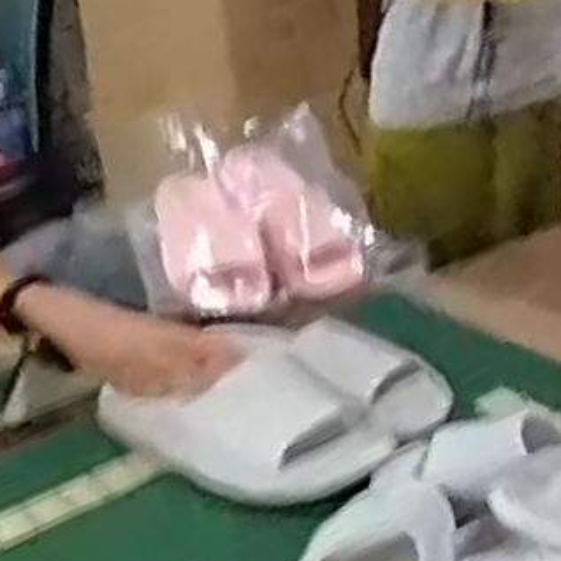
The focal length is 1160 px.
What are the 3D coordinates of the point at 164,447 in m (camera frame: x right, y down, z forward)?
(-0.093, 0.134, 0.932)

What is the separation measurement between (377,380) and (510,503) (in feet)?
0.704

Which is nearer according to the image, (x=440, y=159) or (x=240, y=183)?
(x=240, y=183)

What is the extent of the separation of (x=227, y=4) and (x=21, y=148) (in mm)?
628

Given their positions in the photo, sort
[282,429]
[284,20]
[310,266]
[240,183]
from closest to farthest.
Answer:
[282,429] → [310,266] → [240,183] → [284,20]

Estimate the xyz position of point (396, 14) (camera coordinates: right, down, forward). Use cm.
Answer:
(14.9, -34.0, 149.7)

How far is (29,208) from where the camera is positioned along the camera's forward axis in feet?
8.362

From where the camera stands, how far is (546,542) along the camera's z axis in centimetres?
73.4

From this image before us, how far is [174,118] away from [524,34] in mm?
414

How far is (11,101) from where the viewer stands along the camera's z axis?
8.169 ft

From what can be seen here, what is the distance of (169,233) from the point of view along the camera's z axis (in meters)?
1.240

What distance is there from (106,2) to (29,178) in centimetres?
47.5

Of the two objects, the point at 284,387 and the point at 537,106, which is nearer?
the point at 284,387

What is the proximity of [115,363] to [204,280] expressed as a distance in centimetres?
19.3

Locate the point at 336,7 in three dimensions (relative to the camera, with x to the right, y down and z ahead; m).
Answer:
(0.104, -0.496, 2.136)

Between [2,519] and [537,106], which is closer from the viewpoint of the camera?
[2,519]

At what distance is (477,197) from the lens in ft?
4.817

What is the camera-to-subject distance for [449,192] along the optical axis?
148.5 cm

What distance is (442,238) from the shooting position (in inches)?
59.24

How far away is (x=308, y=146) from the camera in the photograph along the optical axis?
1.384m

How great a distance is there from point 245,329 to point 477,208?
0.487m

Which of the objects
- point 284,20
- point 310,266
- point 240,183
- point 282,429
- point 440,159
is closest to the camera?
point 282,429

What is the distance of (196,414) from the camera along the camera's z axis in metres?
0.928
